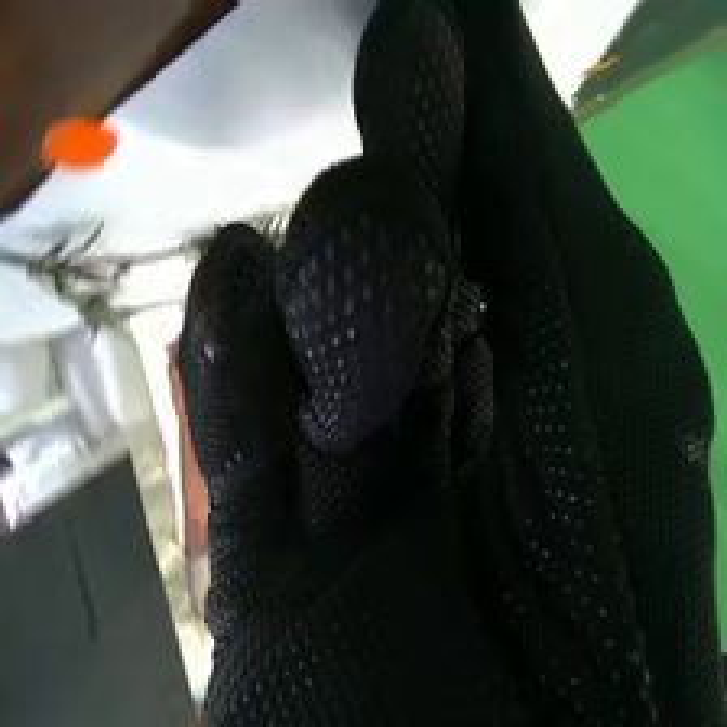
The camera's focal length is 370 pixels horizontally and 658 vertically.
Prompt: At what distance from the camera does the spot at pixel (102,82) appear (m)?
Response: roughly 0.070m

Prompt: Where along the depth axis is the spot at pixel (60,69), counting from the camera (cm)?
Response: roughly 6.5cm

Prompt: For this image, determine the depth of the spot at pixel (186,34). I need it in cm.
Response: roughly 6.8cm

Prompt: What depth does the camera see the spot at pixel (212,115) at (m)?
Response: roughly 0.094m

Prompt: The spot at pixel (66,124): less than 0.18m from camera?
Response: yes

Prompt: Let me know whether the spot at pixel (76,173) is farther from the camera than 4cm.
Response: yes

